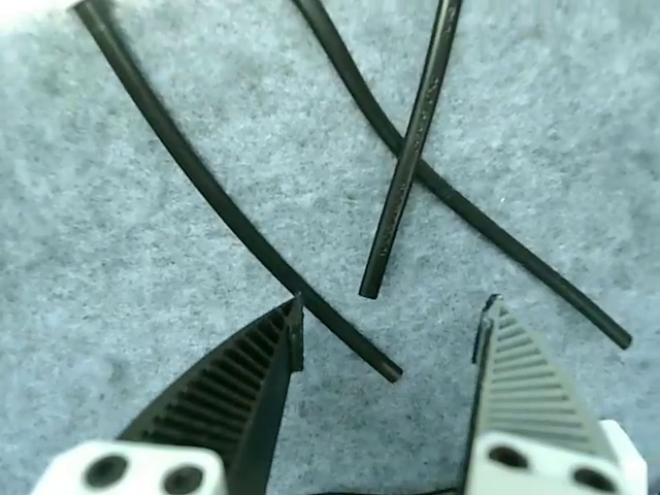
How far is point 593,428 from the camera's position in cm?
8.2

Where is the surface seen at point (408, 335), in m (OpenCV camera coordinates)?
(0.024, 0.027, 0.143)

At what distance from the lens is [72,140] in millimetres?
120

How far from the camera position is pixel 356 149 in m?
0.119

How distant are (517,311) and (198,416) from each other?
0.316ft

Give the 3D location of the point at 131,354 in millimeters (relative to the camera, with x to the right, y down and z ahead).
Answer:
(-62, 33, 147)

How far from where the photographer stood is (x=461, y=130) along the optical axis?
11.7 centimetres

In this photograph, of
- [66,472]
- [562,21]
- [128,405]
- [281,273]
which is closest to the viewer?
[66,472]

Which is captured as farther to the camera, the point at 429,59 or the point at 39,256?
the point at 39,256

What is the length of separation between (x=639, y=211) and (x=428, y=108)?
6.6 centimetres

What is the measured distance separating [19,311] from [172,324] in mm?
46

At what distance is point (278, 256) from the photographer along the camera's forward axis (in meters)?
0.131

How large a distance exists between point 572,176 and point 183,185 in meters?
0.102

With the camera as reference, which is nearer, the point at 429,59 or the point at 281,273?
the point at 429,59

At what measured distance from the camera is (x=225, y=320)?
0.141 metres

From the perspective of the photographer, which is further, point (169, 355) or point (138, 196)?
point (169, 355)

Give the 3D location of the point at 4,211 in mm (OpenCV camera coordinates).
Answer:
(-89, -10, 128)

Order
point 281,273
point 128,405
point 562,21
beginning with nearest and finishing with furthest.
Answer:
point 562,21 < point 281,273 < point 128,405

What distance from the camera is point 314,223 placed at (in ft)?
0.420

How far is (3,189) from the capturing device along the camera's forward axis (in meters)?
0.125

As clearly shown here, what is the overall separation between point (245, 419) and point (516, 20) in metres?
0.104

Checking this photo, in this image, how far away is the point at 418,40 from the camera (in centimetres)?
10.8
